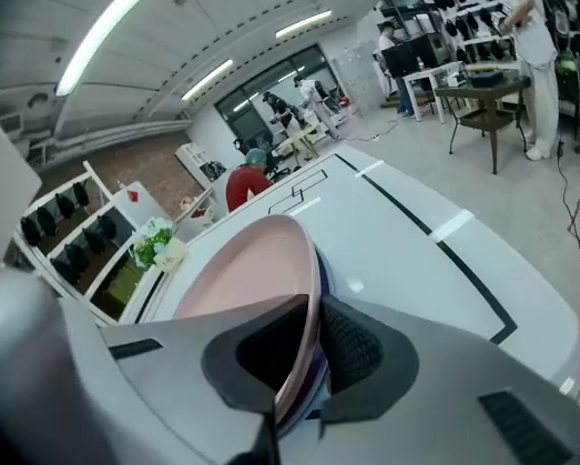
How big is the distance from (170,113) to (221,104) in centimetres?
152.9

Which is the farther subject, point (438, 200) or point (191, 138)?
point (191, 138)

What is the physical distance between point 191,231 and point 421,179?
10.627 ft

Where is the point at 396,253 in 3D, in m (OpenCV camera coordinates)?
(0.109, 0.024, 0.154)

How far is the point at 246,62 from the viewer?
10.441ft

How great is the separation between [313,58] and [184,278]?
588.0cm

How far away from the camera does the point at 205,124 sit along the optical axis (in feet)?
13.805

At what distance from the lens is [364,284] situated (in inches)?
6.11

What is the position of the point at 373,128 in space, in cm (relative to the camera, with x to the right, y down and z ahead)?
(161.3, -205.8, 268.1)

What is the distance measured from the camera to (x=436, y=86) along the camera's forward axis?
1.154 metres

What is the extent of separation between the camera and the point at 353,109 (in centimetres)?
382.6

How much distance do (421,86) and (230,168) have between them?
5203 millimetres

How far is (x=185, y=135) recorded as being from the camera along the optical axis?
4.199 metres

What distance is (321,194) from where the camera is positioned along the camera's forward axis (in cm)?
32.4

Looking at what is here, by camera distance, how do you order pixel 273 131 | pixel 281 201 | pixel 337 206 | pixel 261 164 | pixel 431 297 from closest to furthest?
1. pixel 431 297
2. pixel 337 206
3. pixel 281 201
4. pixel 261 164
5. pixel 273 131

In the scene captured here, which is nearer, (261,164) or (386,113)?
(261,164)

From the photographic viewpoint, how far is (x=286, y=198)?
411 mm

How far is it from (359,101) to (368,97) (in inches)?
12.14

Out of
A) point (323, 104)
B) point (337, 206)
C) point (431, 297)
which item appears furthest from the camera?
point (323, 104)

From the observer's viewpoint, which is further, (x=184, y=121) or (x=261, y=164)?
(x=184, y=121)

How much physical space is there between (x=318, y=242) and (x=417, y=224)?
13.0cm

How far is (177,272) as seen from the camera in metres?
0.516

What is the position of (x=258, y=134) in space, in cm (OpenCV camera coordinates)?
(-103.3, -298.8, 470.6)
